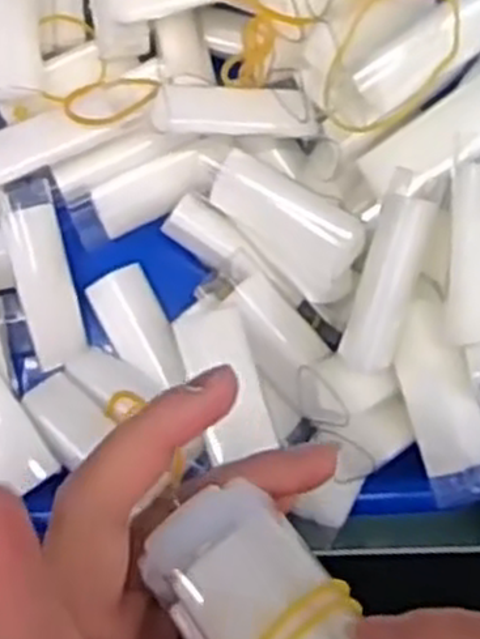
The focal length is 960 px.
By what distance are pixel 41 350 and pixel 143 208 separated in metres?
0.065

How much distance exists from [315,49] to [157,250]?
0.301 ft

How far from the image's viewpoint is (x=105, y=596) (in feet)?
0.706

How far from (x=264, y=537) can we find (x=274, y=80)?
171mm

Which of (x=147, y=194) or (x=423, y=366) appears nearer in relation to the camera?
(x=423, y=366)

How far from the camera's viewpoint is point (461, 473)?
0.305 m

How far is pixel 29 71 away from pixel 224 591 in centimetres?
20.2

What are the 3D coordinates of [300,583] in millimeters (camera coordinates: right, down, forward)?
(13, 58, 217)

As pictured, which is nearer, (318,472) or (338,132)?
(318,472)

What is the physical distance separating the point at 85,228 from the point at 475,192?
0.138 metres

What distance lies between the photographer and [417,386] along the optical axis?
0.314 m

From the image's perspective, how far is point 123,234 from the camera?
0.351 meters

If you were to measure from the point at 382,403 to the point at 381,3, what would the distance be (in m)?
0.134

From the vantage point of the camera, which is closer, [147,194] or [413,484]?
[413,484]

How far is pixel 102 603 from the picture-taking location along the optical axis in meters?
0.215

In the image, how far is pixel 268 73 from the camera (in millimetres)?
330

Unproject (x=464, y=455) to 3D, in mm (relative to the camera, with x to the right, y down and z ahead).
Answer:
(69, 42, 305)

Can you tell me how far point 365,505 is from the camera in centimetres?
31.7

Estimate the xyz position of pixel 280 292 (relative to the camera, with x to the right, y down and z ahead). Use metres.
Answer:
(0.014, -0.010, 0.333)

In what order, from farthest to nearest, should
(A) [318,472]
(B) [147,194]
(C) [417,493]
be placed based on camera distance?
(B) [147,194] > (C) [417,493] > (A) [318,472]

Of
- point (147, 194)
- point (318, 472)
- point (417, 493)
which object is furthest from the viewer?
point (147, 194)

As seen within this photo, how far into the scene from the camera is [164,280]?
1.142 ft

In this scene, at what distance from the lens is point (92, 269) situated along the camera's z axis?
34.1 centimetres
